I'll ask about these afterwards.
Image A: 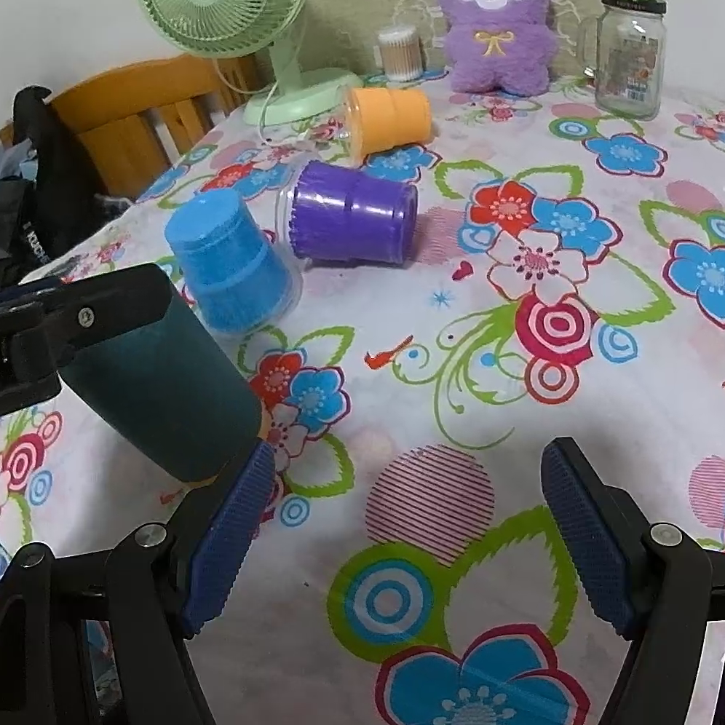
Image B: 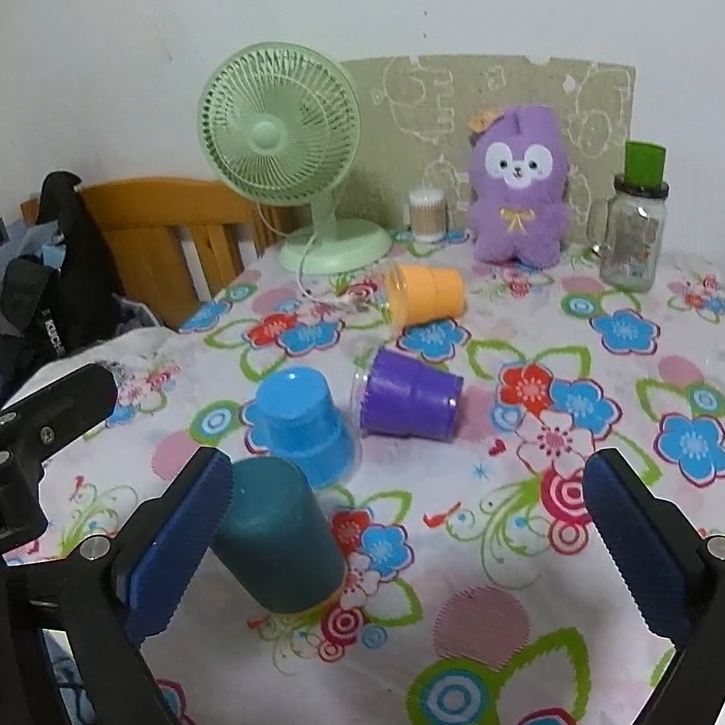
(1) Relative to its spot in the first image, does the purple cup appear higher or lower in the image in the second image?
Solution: Lower
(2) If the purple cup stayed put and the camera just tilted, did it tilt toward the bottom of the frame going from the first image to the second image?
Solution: No
